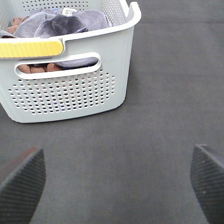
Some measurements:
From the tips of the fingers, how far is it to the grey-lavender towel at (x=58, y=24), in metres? Roughly 0.428m.
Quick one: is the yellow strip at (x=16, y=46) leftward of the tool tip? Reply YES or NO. YES
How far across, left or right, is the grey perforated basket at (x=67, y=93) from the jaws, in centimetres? It comes to 7.9cm left.
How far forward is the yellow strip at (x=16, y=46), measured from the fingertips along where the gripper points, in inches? 7.7in in the pointing direction.
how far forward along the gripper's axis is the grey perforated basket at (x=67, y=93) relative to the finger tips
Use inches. Approximately 10.3in.
